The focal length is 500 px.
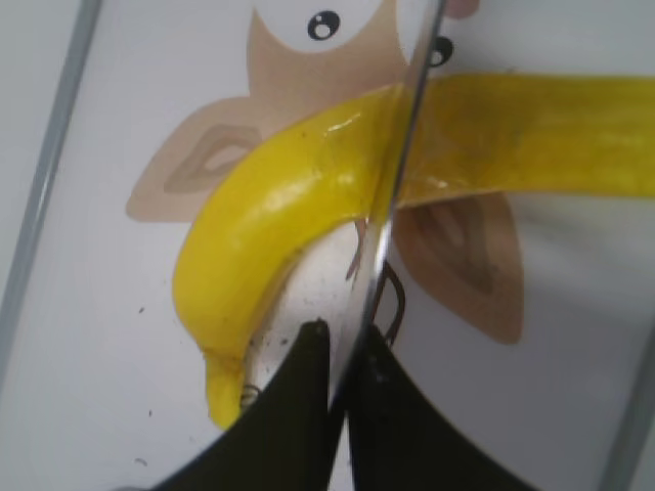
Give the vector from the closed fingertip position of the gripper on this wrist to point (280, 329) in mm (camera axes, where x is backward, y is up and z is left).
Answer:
(-52, -1, 19)

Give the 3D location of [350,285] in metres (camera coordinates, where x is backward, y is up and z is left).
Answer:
(-0.168, -0.018, -0.007)

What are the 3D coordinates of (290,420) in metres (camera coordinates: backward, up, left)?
(-0.077, -0.029, 0.006)

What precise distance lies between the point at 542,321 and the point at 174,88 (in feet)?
0.48

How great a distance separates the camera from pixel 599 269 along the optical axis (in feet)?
0.51

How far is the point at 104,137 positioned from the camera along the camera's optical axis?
18.4 centimetres

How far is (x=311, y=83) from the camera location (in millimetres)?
172

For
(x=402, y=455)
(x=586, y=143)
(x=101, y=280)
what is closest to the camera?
(x=402, y=455)

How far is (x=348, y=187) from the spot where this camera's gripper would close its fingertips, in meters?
0.05

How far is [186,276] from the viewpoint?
0.15m

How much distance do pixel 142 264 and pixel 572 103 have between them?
0.15 meters

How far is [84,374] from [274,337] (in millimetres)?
73

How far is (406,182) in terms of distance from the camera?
0.14 meters

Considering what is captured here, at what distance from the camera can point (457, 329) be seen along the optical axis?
0.16m

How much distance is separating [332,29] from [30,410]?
0.18 metres

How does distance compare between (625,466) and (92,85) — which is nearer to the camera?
(625,466)

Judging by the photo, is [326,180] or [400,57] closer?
[326,180]

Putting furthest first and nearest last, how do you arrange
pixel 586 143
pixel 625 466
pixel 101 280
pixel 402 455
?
pixel 101 280, pixel 625 466, pixel 586 143, pixel 402 455

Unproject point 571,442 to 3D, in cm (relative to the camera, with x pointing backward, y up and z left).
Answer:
(-15.8, -6.6, -7.5)

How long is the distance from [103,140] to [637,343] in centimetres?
19.1

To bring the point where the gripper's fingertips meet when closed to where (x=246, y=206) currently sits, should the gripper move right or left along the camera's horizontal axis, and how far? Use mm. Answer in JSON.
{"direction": "left", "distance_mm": 26}

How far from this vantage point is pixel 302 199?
139 mm

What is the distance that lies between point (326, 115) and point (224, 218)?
4.1 centimetres

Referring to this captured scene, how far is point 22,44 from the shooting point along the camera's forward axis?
19.3 cm

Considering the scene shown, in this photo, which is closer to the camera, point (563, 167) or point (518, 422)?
point (563, 167)

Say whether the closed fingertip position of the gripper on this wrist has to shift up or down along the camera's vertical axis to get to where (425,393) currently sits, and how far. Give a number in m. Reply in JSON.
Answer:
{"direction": "down", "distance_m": 0.021}

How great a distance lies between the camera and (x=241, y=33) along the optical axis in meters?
0.17
